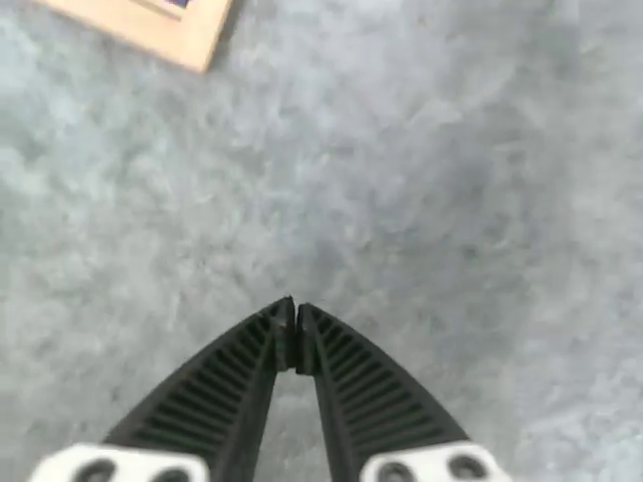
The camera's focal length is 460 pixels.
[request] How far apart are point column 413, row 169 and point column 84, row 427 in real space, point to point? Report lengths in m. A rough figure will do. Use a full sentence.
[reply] The Euclidean distance from point column 413, row 169 to point column 84, row 427 measures 0.13 m.
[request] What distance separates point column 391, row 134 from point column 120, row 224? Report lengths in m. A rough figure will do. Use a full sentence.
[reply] The distance separating point column 391, row 134 and point column 120, row 224 is roughly 0.09 m.
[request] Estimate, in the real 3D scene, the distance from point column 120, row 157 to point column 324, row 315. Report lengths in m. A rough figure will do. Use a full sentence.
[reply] The segment joining point column 120, row 157 and point column 324, row 315 has a length of 0.08 m.
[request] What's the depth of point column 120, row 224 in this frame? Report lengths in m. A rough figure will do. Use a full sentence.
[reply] The z-distance from the camera to point column 120, row 224 is 0.14 m.
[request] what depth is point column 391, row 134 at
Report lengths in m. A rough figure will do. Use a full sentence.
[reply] Point column 391, row 134 lies at roughly 0.15 m from the camera.
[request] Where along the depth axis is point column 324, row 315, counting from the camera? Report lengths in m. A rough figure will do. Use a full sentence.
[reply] In this image, the depth of point column 324, row 315 is roughly 0.12 m.
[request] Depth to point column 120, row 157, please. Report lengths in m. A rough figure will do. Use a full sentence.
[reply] Along the camera's viewing axis, point column 120, row 157 is 0.14 m out.
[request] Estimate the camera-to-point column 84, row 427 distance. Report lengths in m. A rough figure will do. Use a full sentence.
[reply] The z-distance from the camera to point column 84, row 427 is 0.14 m.
